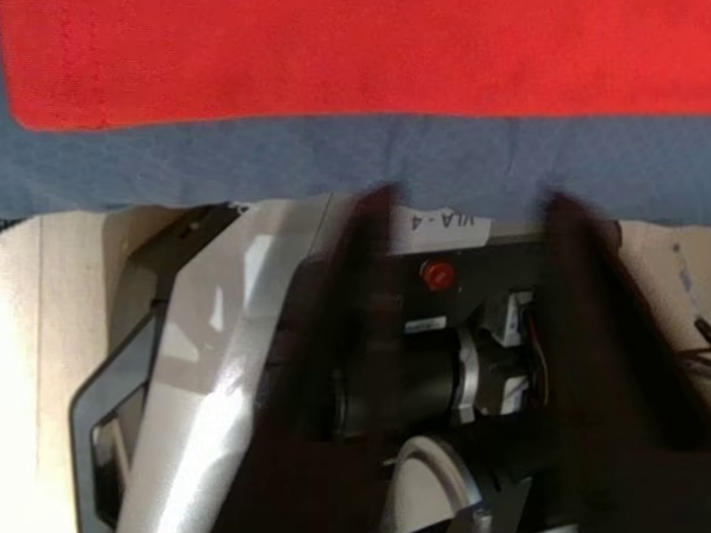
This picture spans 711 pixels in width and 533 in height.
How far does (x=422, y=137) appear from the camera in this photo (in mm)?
262

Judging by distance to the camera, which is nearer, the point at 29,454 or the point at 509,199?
the point at 509,199

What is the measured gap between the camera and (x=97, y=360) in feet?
2.753

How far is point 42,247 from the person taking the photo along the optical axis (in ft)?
2.538

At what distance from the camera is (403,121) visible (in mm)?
251

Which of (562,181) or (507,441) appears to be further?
(507,441)

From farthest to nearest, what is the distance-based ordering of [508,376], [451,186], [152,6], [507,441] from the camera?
[508,376], [507,441], [451,186], [152,6]

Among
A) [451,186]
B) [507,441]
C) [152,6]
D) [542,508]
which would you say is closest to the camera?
[152,6]

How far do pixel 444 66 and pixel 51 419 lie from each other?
74.2 centimetres

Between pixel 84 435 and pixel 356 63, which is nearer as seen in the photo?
pixel 356 63

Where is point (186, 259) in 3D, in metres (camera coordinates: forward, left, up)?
(0.597, 0.128, 0.006)

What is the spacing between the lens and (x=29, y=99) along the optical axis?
19.1cm

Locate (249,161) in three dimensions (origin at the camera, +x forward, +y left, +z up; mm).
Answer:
(250, 34, 34)

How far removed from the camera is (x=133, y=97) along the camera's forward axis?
20.1cm

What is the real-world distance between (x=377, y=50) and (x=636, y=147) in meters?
0.132

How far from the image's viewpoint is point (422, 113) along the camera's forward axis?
25.0 centimetres

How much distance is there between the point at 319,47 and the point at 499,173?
10.8 cm

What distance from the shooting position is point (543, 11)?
22.8 cm

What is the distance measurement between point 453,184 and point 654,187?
0.094m

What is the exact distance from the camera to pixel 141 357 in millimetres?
618

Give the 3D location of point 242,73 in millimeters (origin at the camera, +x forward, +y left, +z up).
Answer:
(203, 29, 51)

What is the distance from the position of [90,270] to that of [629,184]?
61.9 centimetres

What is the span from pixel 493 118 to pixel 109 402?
18.24 inches
